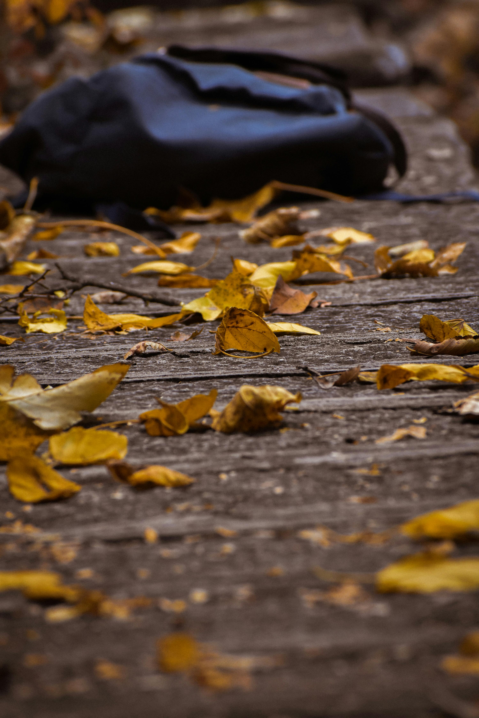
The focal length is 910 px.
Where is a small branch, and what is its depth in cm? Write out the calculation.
Position in the image: (113, 288)
Endpoints: (55, 265), (178, 305)
Apparent span = √((178 − 55)² + (305 − 265)²) = 129 px
Physical span ≈ 9.0 cm
Distance from the camera = focal length × physical span ÷ apparent span = 910 × 9.0 ÷ 129 = 63.5 cm
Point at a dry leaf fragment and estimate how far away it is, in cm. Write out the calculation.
Position in the image: (253, 409)
Endpoints: (211, 424), (299, 393)
Apparent span = √((299 − 211)² + (424 − 393)²) = 93 px
Physical span ≈ 4.8 cm
Distance from the camera = focal length × physical span ÷ apparent span = 910 × 4.8 ÷ 93 = 47.0 cm
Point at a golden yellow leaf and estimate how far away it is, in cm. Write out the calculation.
Position in the image: (59, 397)
Endpoints: (0, 401), (122, 378)
Apparent span = √((122 − 0)² + (401 − 378)²) = 124 px
Physical span ≈ 6.4 cm
Distance from the camera = focal length × physical span ÷ apparent span = 910 × 6.4 ÷ 124 = 47.0 cm
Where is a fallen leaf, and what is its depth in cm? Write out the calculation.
Position in the image: (121, 319)
Endpoints: (83, 316), (180, 318)
Apparent span = √((180 − 83)² + (318 − 316)²) = 97 px
Physical span ≈ 6.5 cm
Distance from the camera = focal length × physical span ÷ apparent span = 910 × 6.5 ÷ 97 = 61.0 cm
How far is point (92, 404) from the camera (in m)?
0.476
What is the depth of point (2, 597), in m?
0.373
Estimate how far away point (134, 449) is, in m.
0.457
